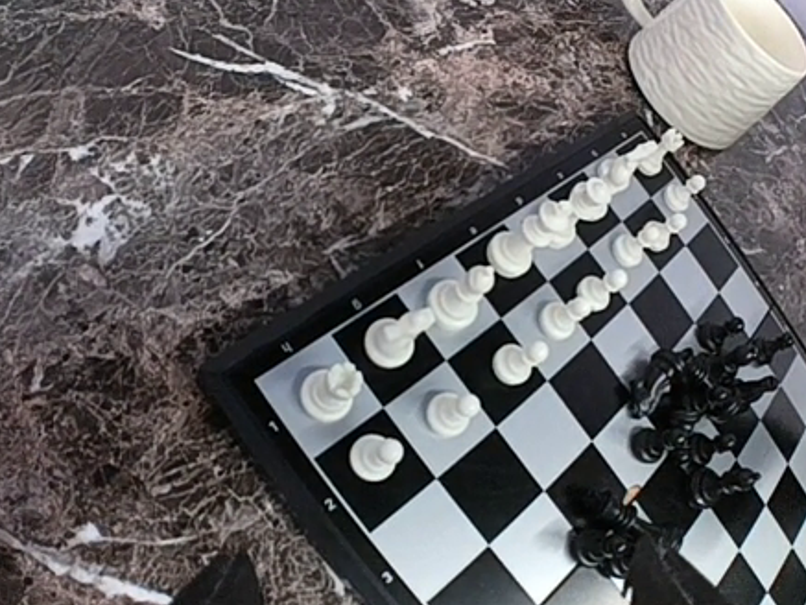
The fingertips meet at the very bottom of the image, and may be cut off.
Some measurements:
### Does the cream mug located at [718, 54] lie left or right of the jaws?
right

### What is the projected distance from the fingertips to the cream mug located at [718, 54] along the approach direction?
about 29.2 cm

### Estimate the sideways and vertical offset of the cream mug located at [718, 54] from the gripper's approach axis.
right 16.6 cm, up 5.6 cm

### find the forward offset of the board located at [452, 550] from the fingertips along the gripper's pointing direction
about 8.2 cm

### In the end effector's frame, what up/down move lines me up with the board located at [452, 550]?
down 9.2 cm

